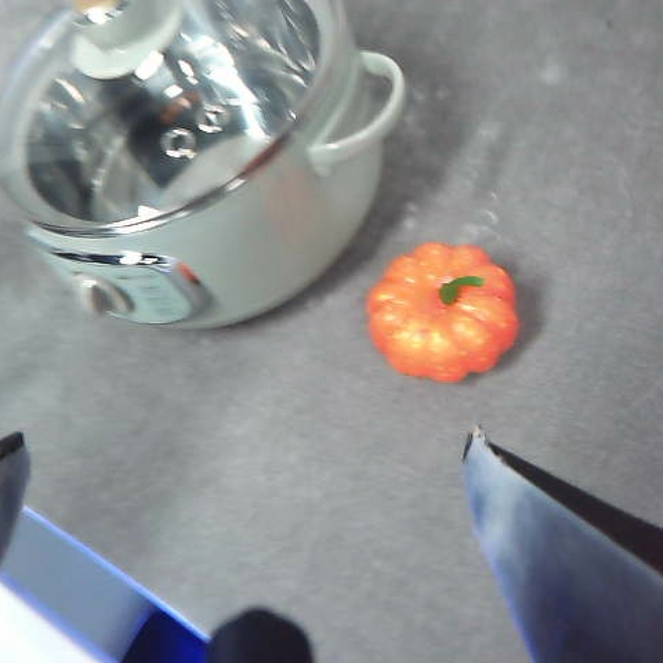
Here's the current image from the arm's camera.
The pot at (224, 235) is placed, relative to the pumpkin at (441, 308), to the left in this shot.
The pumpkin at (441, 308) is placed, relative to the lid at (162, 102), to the right in this shot.
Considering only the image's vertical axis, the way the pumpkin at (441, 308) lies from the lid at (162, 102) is down.
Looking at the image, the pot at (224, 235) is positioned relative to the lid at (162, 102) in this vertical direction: down.
